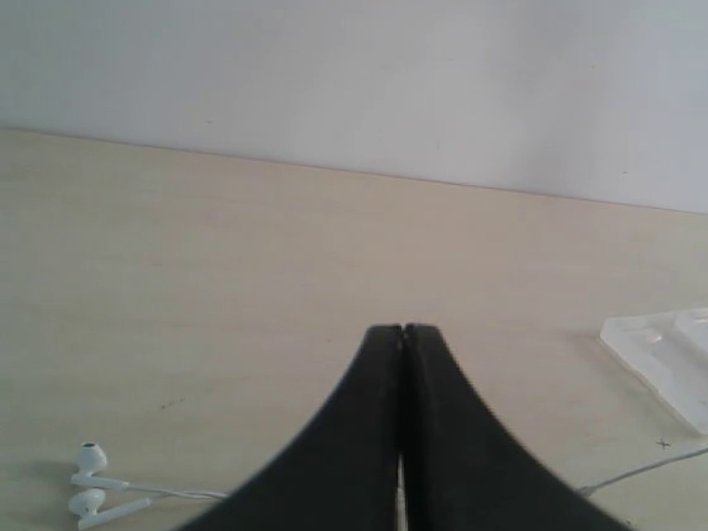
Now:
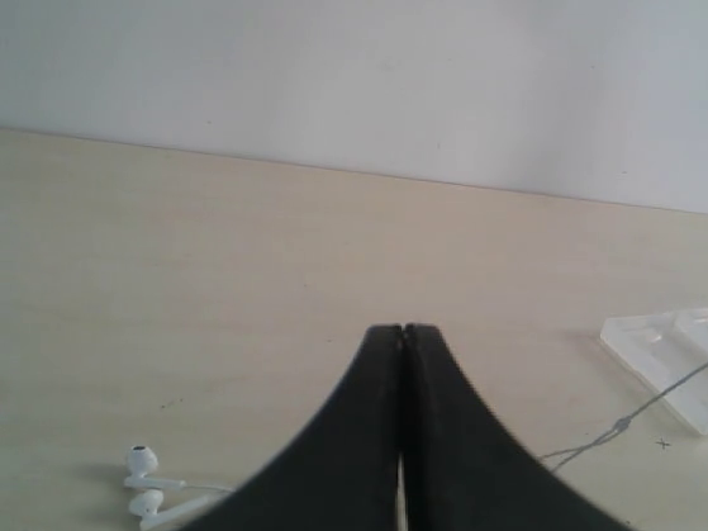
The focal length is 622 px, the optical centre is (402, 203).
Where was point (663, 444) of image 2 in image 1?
[662, 444]
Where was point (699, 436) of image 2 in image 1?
[700, 436]
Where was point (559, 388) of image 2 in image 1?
[558, 388]
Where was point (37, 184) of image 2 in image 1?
[38, 184]
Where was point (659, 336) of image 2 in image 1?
[659, 336]
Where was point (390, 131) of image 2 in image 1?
[391, 131]
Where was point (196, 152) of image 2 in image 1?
[197, 152]
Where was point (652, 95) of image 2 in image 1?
[653, 95]
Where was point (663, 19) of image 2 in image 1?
[663, 19]
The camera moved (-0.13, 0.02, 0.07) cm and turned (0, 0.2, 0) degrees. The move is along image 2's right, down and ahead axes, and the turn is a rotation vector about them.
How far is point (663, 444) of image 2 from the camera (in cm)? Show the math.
Same point in image 1: (662, 444)
Lens distortion: small
With the camera's turn undone = (662, 444) rotated by (0, -0.2, 0) degrees = (659, 444)
Parallax in x = 659 - 663 = -4 px, too small to triangulate
Depth by eye: about 41.7 cm
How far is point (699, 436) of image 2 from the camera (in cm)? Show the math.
Same point in image 1: (700, 436)
Lens distortion: small
With the camera's turn undone = (700, 436) rotated by (0, -0.2, 0) degrees = (697, 436)
Parallax in x = 697 - 699 = -2 px, too small to triangulate
Depth by eye: about 43.1 cm
